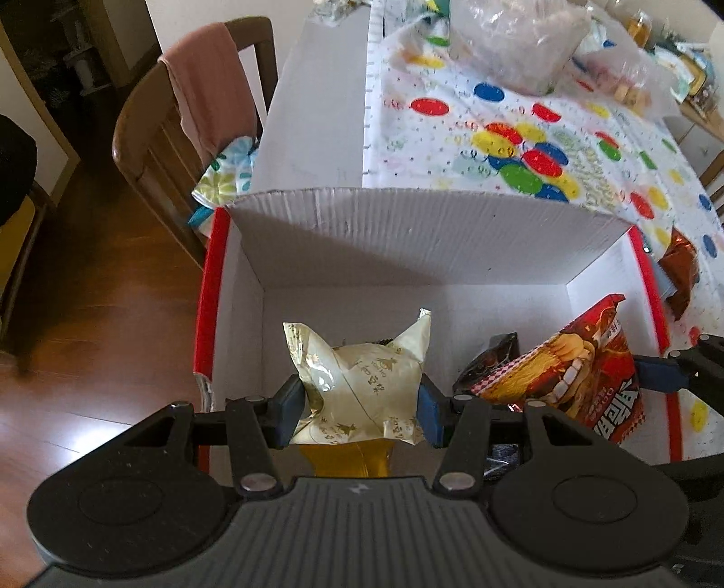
lens-to-pink cloth at pixel (199, 104) distance:
47 cm
spatial distance the pale gold snack packet at pixel (362, 385) to the red bag at pixel (575, 371):
9 cm
depth of the pale gold snack packet at pixel (362, 385):
13 cm
point (615, 185) depth beyond point (527, 410):
25 cm
distance between the pink cloth at pixel (199, 104) and the dark packet at pixel (493, 358):
59 cm
farther of the red bag at pixel (575, 371) and the dark packet at pixel (493, 358):
the dark packet
depth diff point (88, 169) - point (265, 89):
67 cm
